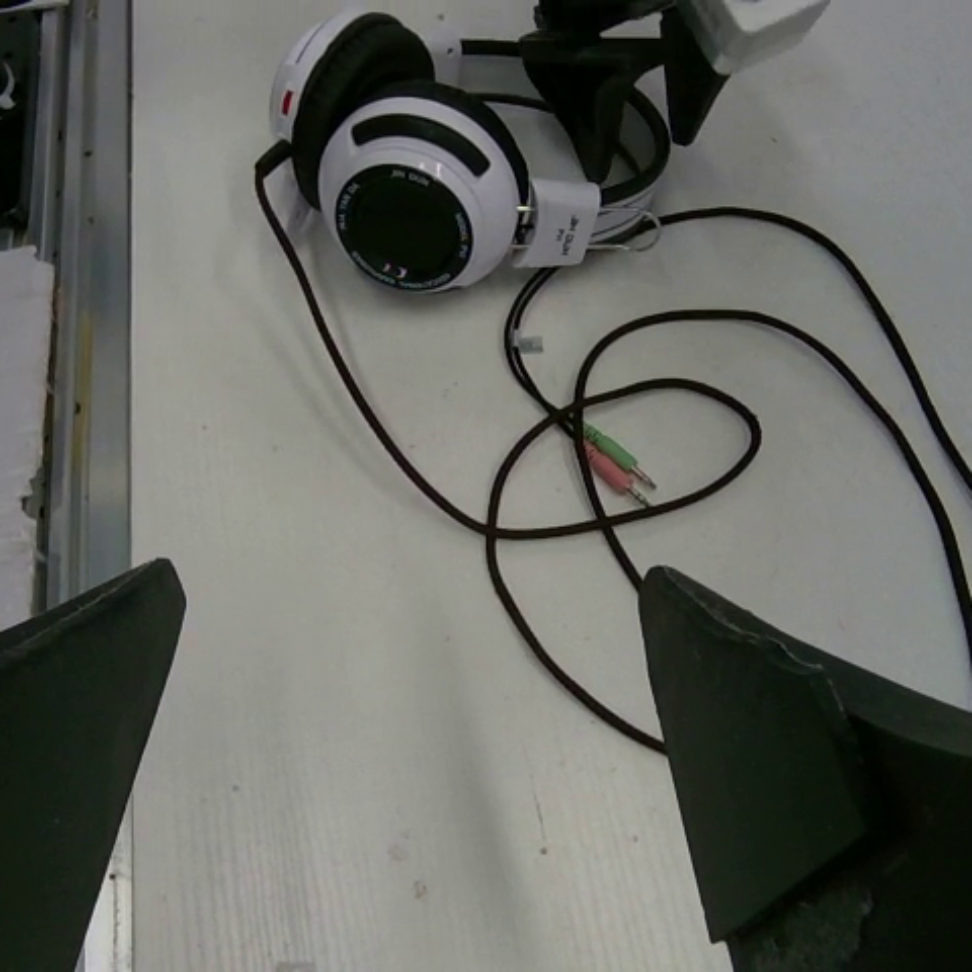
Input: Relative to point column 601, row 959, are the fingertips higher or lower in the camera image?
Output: higher
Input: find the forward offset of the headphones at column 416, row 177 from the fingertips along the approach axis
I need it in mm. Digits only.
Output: 246
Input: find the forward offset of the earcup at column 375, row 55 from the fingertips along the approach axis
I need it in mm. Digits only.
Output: 315
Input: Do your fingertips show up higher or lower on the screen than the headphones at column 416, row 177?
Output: lower
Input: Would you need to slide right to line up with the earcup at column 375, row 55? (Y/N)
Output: N
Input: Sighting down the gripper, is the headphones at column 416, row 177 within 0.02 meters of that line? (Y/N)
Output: N
